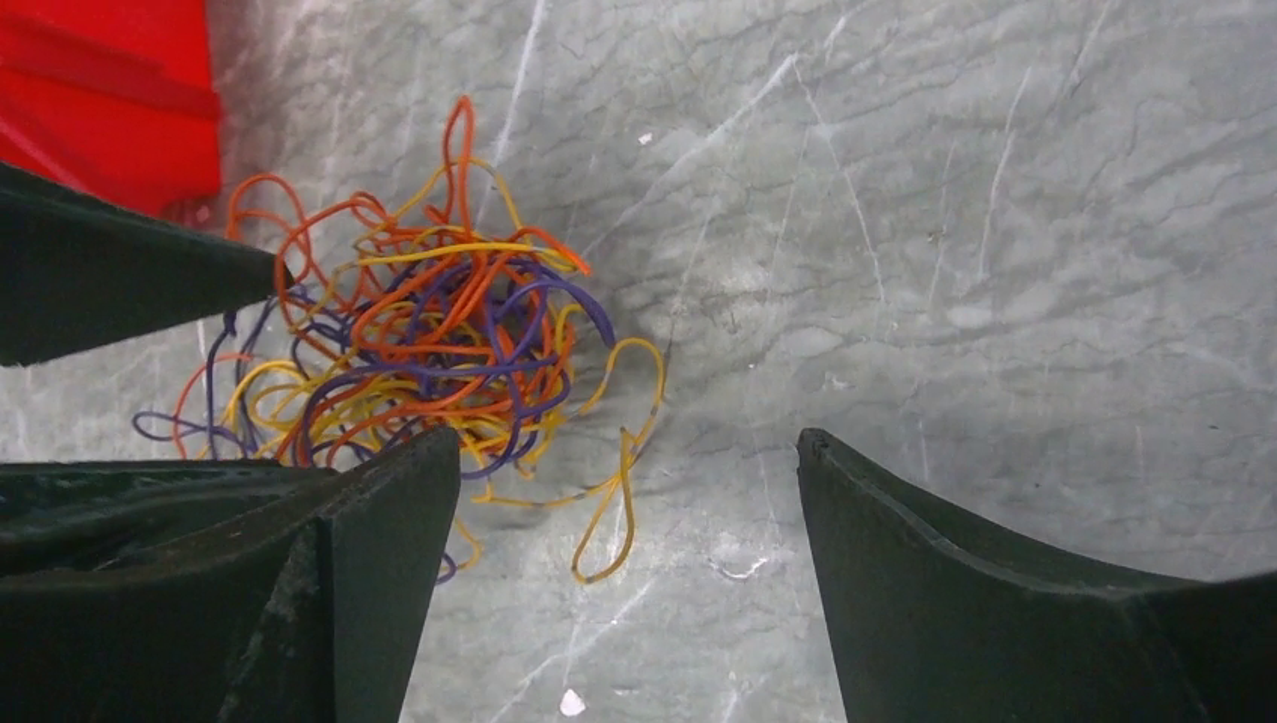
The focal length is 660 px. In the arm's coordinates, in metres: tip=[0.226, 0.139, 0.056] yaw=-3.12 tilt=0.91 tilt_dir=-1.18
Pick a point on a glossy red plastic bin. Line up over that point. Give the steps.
Glossy red plastic bin: at (109, 98)
Spot straight below the gripper: (697, 416)
Error right in the picture ≈ -0.196 m
Error up in the picture ≈ 0.105 m
Picture right, in the arm's axes = (cos(yaw), sin(yaw)) = (cos(-3.12), sin(-3.12)) = (-1.000, -0.022)
Picture up, in the arm's axes = (-sin(yaw), cos(yaw)) = (0.022, -1.000)
Move = error right · picture right + error up · picture up = -0.196 · (-1.000, -0.022) + 0.105 · (0.022, -1.000) = (0.198, -0.101) m
Target = tip + move = (0.226, 0.139) + (0.198, -0.101) = (0.424, 0.038) m
Distance to move = √(0.198² + (-0.101)²) = 0.222 m
Lined up before the move (within 0.02 m)? 0.222 ≥ 0.02, so no
